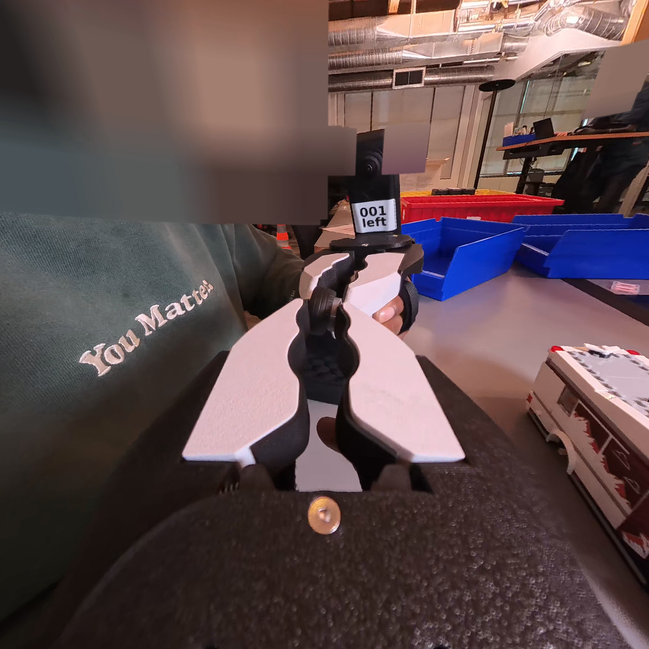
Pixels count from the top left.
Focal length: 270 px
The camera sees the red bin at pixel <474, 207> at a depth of 0.775 m.
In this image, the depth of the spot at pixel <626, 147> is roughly 2.471 m.
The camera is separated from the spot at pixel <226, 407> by 0.075 m.
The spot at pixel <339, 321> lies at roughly 0.123 m from the camera.
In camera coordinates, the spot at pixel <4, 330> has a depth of 0.121 m.
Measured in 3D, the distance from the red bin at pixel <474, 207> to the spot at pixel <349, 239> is 0.702 m.
